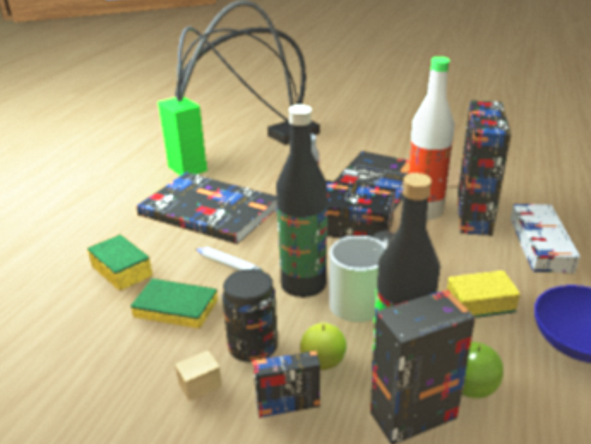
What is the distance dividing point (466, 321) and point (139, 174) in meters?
0.882

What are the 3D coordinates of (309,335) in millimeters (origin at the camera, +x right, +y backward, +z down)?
(20, -815, 152)

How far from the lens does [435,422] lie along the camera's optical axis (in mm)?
734

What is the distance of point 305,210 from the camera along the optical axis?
882 millimetres

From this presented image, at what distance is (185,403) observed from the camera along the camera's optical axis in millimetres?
795

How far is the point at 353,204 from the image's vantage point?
1.079 meters

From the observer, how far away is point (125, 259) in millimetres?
1002

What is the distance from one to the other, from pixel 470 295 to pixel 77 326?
1.918 feet

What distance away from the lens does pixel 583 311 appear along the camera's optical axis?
2.931 ft

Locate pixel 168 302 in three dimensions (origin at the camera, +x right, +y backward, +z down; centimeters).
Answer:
(-18.6, -93.1, 12.1)

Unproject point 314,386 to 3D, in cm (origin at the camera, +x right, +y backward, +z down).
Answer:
(2.5, -75.6, 20.6)

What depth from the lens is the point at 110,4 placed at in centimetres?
242.2

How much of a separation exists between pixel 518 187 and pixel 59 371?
931 millimetres

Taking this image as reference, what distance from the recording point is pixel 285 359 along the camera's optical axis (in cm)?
74.9

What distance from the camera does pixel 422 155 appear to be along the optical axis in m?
1.091
